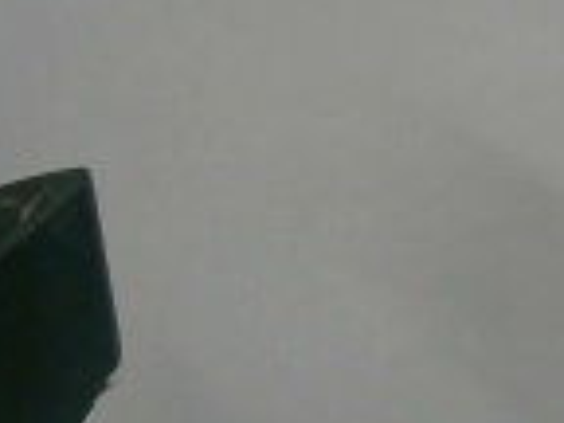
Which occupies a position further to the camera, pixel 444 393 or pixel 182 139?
pixel 182 139

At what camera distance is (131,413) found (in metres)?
0.18

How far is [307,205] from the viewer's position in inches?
7.15

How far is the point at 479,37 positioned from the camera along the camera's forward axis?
0.583 feet

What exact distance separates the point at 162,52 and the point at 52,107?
0.03m

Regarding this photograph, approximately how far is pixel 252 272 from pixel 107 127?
6.4cm

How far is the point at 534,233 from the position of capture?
0.497ft

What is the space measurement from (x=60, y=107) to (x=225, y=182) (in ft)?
0.20

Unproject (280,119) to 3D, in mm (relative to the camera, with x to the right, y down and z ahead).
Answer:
(0, -21, 196)

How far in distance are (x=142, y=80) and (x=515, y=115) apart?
0.328ft

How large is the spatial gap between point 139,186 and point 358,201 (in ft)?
0.19

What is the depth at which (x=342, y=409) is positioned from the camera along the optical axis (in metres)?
0.16

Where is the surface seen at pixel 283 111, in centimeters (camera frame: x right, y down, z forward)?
(0.1, -2.2, 19.7)

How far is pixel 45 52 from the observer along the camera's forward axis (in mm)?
248

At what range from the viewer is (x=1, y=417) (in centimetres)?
7.7

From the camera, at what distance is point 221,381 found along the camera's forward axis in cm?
17.4

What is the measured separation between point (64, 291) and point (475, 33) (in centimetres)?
12.1

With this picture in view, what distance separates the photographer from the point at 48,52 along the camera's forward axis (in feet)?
0.81

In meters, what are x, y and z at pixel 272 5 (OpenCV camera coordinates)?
(-0.002, -0.050, 0.213)

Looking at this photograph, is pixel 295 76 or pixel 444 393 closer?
pixel 444 393
